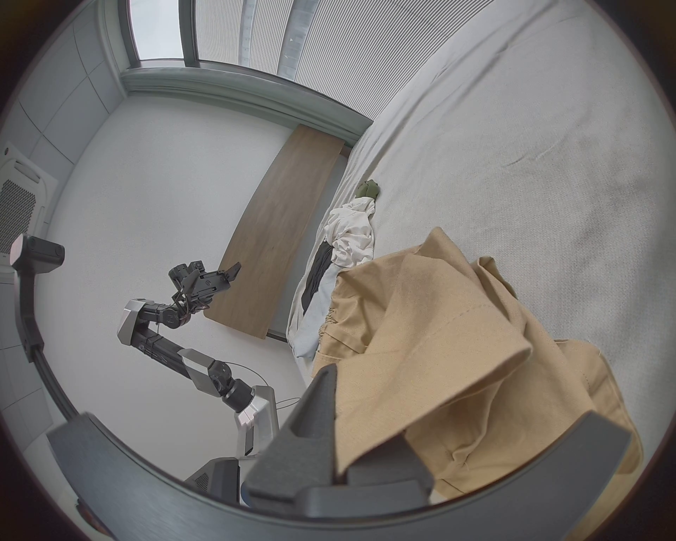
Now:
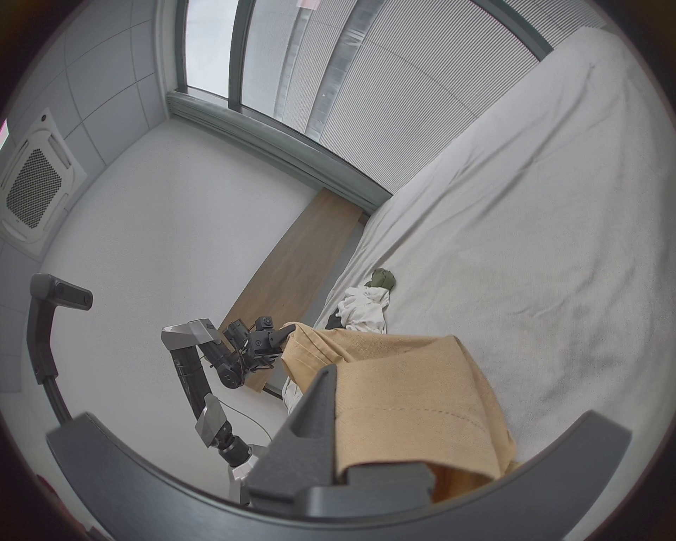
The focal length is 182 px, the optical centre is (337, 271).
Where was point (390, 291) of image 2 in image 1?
[375, 199]
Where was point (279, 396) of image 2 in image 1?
[283, 339]
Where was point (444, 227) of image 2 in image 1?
[425, 121]
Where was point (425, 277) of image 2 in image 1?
[409, 171]
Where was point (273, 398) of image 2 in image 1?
[278, 343]
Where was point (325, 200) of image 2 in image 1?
[302, 136]
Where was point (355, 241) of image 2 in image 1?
[340, 174]
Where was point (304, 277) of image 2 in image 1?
[290, 216]
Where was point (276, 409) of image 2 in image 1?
[282, 353]
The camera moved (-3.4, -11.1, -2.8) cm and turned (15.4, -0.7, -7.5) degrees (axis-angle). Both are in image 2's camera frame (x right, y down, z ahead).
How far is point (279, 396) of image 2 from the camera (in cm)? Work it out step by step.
In image 1: (283, 339)
Lens distortion: too large to triangulate
Estimated depth ≈ 88.8 cm
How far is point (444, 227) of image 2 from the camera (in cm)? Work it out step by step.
In image 1: (425, 121)
Lens distortion: too large to triangulate
Estimated depth ≈ 44.9 cm
